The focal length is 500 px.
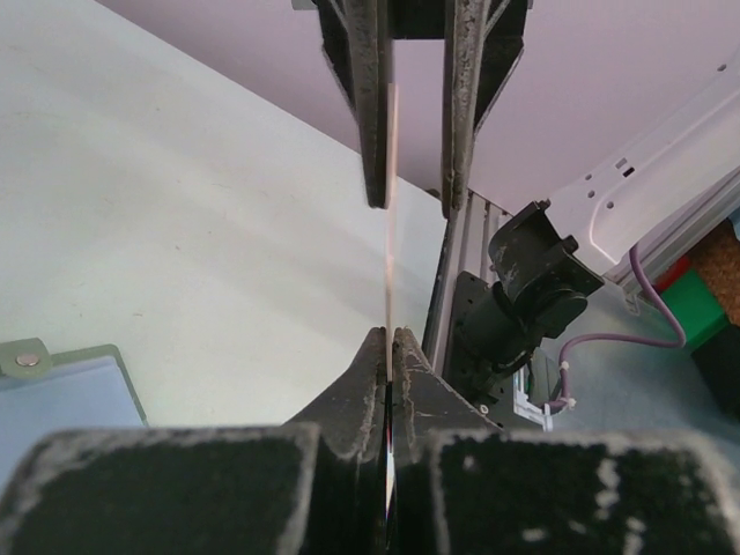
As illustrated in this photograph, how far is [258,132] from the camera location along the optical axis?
22.88 inches

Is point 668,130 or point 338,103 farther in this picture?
point 338,103

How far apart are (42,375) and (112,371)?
0.04m

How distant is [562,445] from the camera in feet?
0.11

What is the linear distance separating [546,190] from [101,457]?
73.5cm

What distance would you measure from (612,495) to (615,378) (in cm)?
60.2

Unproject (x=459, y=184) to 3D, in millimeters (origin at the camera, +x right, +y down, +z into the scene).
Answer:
(20, -21, 111)

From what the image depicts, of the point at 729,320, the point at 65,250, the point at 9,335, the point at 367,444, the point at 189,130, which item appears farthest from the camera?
the point at 729,320

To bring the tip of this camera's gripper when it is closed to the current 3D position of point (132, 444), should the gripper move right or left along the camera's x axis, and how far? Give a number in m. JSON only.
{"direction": "left", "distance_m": 0.023}

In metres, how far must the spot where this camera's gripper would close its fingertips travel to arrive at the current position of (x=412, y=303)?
0.34

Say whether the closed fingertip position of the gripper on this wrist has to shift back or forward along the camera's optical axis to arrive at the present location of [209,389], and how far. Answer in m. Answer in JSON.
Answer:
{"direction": "forward", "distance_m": 0.185}

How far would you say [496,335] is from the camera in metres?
0.44

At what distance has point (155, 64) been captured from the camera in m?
0.58

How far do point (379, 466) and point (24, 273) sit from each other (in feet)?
1.16

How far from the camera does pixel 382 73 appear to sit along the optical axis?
0.11m

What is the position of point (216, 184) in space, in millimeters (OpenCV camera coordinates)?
(-145, -89, 483)

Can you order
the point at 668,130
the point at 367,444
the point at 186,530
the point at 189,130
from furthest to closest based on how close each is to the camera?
the point at 189,130 > the point at 668,130 > the point at 367,444 > the point at 186,530

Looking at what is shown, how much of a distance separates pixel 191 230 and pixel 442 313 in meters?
0.24

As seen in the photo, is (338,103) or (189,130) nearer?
(189,130)

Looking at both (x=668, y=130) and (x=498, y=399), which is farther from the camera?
(x=498, y=399)

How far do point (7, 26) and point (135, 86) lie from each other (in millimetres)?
124

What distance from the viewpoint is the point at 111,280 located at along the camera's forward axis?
1.176 ft

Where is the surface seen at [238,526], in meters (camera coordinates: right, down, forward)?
(-0.008, 0.015, 0.031)

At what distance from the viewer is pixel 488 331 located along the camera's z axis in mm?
442

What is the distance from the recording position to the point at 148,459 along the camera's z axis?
3.4 cm

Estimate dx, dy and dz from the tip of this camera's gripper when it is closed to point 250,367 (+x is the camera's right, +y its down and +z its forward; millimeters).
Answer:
(-92, 46, 211)

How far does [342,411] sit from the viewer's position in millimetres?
85
